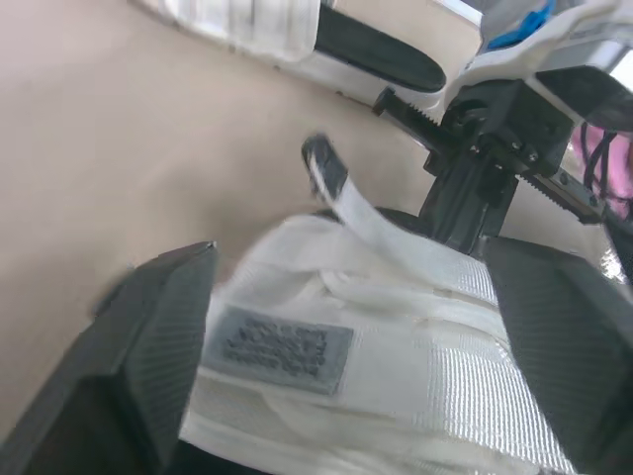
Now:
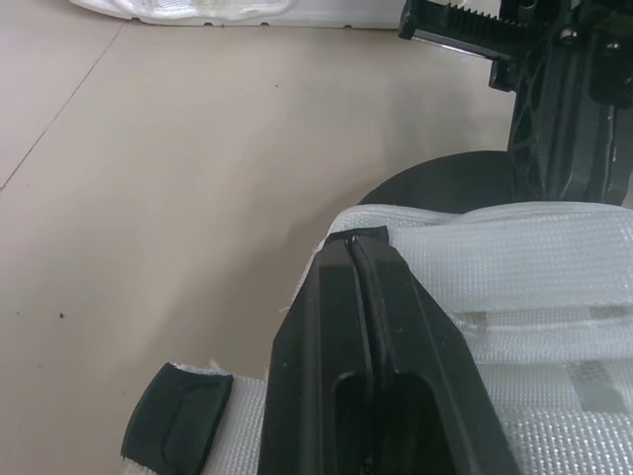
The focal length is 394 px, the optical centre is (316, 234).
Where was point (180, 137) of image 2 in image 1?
[185, 123]
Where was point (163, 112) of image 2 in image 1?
[176, 100]
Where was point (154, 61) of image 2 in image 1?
[180, 60]
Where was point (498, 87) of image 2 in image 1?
[428, 170]
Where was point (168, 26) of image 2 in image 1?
[200, 38]
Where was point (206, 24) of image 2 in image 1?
[230, 48]
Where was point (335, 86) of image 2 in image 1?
[315, 131]
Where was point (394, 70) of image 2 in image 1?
[362, 136]
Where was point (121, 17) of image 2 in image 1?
[164, 17]
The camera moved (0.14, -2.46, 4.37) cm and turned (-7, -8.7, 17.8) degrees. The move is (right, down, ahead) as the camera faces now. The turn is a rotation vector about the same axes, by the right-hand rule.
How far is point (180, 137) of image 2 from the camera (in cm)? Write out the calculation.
Match in image 1: (185, 123)
Lens distortion: small
Without the rotation = (185, 123) rotated by (7, 8.7, -17.8) degrees = (210, 113)
Disparity in x = 210 − 180 = 30 px
Pixels from centre = 210 − 316 = -106 px
Depth = (focal length × move right − pixels from centre × move ahead) ÷ disparity = (394 × 0.14 − (-106) × 4.37) ÷ 30 = (55.16 − (-463.22)) ÷ 30 = 518.38 ÷ 30 = 17.3 cm
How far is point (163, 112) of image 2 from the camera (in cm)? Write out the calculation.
Match in image 1: (176, 100)
Lens distortion: small
Without the rotation = (176, 100) rotated by (7, 8.7, -17.8) degrees = (194, 93)
Disparity in x = 194 − 163 = 31 px
Pixels from centre = 194 − 316 = -122 px
Depth = (focal length × move right − pixels from centre × move ahead) ÷ disparity = (394 × 0.14 − (-122) × 4.37) ÷ 31 = (55.16 − (-533.14)) ÷ 31 = 588.3 ÷ 31 = 19.0 cm
